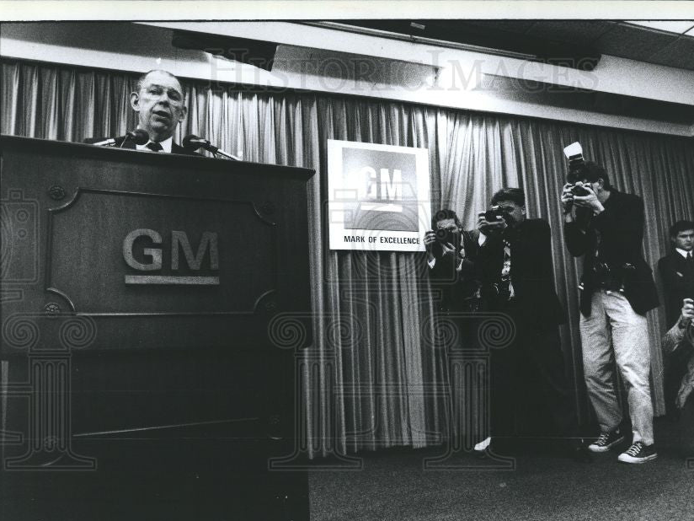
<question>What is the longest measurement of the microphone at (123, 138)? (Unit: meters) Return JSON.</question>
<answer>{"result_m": 0.18}</answer>
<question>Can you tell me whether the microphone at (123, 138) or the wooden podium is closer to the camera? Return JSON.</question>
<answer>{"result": "wooden podium"}</answer>
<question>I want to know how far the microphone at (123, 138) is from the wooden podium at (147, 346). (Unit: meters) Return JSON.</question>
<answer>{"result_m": 0.82}</answer>
